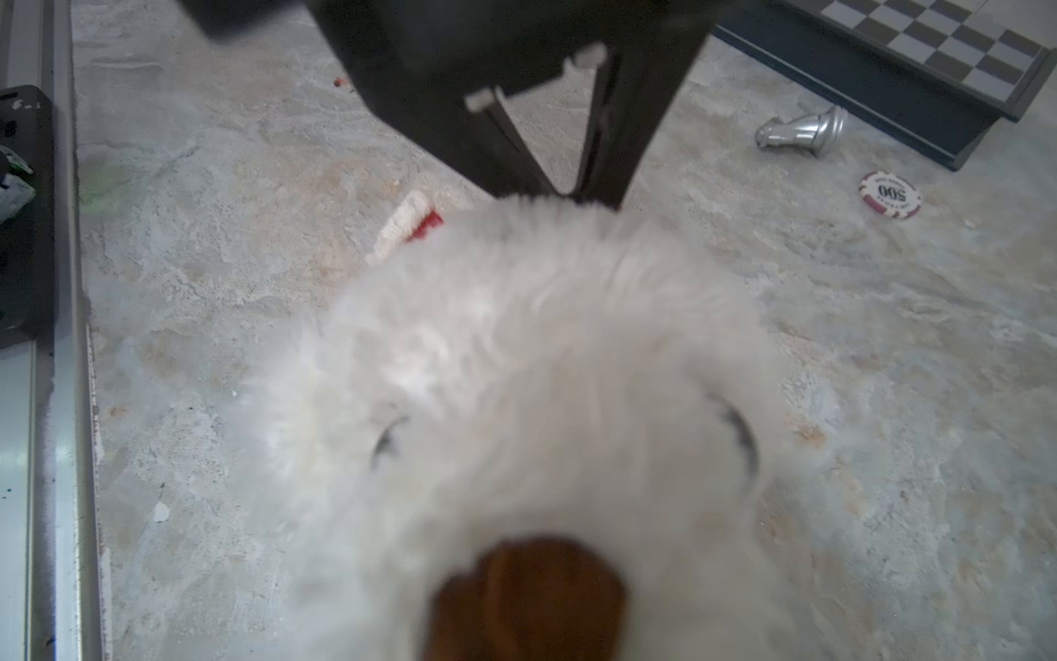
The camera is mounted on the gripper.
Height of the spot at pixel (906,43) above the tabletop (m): 0.037
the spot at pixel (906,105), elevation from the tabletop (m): 0.017
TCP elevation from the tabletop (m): 0.077
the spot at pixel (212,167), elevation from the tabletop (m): 0.000
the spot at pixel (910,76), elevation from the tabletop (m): 0.030
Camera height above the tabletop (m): 0.184
